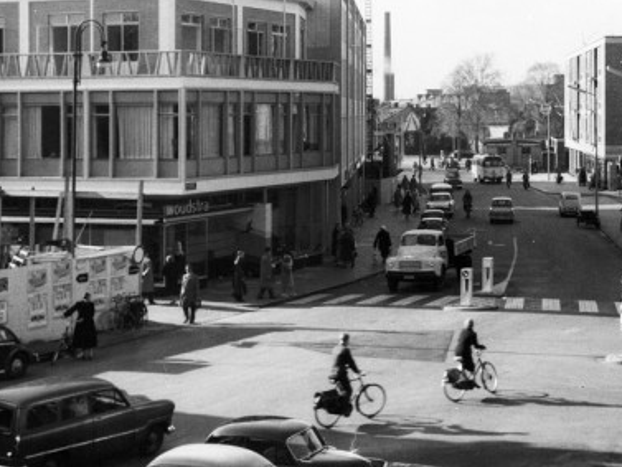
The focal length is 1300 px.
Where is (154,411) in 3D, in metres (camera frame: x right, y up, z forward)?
(-2.51, -2.85, 21.10)

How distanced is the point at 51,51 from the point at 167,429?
1185 inches

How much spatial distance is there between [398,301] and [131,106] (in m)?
12.5

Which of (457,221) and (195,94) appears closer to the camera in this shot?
(195,94)

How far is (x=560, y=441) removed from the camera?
2164cm

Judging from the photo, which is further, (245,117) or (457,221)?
(457,221)

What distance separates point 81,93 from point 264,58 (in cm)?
790

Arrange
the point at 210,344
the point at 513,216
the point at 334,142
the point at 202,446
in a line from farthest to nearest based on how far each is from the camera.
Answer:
1. the point at 513,216
2. the point at 334,142
3. the point at 210,344
4. the point at 202,446

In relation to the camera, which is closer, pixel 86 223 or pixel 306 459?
pixel 306 459

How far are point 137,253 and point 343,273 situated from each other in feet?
49.1

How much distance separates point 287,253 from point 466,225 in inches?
1247

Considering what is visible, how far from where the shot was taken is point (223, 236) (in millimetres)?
49940

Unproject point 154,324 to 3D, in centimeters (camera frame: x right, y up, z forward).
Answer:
(-439, -254, 3688)

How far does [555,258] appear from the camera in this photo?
55657mm

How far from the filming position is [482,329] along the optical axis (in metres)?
34.5

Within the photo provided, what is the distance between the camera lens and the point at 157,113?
46.1m

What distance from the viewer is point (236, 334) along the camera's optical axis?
34.5m

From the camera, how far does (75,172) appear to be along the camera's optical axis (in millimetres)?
42175

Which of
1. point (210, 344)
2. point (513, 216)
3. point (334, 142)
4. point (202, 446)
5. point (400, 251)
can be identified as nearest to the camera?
point (202, 446)

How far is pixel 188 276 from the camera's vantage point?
3708 centimetres

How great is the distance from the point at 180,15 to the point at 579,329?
21028 mm

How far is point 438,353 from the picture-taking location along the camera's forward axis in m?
30.6

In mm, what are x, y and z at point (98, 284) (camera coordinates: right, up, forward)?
(-5740, -1375, 35541)
